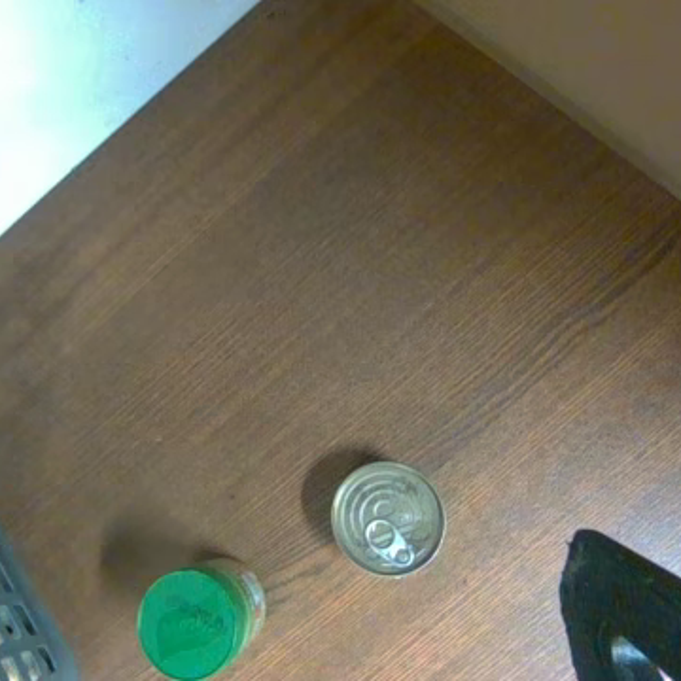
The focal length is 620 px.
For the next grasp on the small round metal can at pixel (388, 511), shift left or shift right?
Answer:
Right.
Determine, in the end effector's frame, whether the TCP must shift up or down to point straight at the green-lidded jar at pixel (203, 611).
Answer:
Down.
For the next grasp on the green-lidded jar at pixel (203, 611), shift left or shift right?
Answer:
Left.
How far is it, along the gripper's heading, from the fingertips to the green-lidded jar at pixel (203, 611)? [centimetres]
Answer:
About 20.2cm.
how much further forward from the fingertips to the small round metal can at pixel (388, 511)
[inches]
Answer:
About 10.2in.
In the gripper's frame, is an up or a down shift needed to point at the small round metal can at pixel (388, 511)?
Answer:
Down.
